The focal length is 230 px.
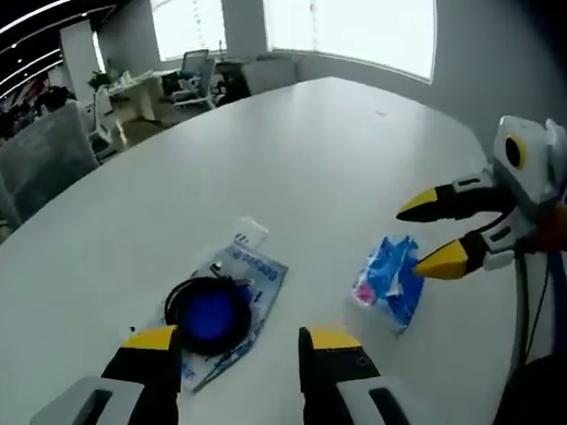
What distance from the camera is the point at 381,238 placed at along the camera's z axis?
15.11 inches

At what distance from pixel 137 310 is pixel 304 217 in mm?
329

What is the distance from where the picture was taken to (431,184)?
49.8 centimetres

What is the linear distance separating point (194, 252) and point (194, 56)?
2777mm

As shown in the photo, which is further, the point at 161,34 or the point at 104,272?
the point at 161,34

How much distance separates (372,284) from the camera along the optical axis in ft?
1.033

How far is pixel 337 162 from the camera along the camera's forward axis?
54.6cm

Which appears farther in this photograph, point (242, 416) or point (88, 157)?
point (88, 157)

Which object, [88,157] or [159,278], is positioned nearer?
[159,278]

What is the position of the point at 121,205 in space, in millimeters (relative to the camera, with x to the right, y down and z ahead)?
(-391, -20, 464)

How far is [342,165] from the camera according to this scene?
54.0cm

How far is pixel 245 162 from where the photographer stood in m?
0.553

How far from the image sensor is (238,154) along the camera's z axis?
58.3 centimetres

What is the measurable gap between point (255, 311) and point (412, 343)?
23.3cm

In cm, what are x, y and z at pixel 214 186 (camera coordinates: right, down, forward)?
(-15.2, -5.7, 49.2)

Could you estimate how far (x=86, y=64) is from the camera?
271.6 cm

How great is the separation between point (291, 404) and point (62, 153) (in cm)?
97.6

